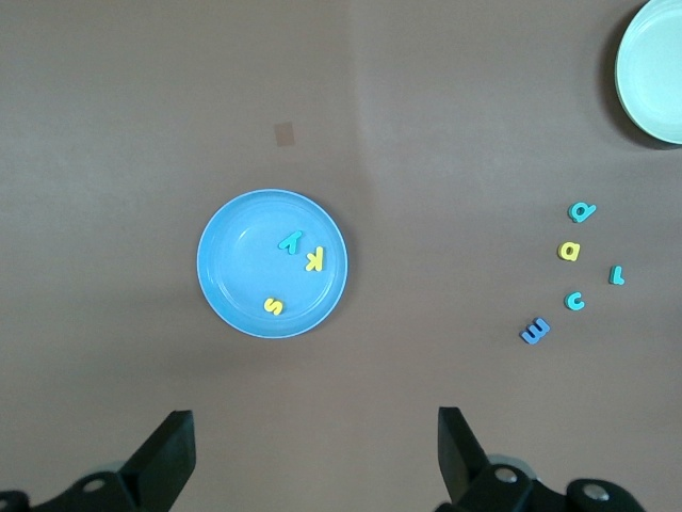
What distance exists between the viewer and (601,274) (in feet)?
1.881

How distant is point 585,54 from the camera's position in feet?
1.764

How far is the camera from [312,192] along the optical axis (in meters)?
0.556

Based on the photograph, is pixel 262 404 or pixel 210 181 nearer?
pixel 210 181

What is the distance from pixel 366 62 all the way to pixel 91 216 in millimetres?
421

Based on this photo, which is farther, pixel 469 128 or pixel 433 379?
pixel 433 379

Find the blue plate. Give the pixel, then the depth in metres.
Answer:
[240,268], 0.562 metres

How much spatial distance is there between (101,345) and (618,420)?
754 millimetres

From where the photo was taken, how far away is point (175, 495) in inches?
5.15

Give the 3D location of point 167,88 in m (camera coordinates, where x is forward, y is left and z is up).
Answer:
(0.536, 0.231, 0.226)

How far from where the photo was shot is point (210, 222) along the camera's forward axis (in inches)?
20.95

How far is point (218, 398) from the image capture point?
1.934ft

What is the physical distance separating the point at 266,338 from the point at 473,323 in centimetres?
28.8

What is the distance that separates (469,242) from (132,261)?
46.3cm

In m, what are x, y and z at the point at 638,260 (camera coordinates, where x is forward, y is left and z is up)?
(0.571, -0.411, 0.000)

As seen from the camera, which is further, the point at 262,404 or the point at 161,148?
the point at 262,404

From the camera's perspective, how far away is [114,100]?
53.7 cm

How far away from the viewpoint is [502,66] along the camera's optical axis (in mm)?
538
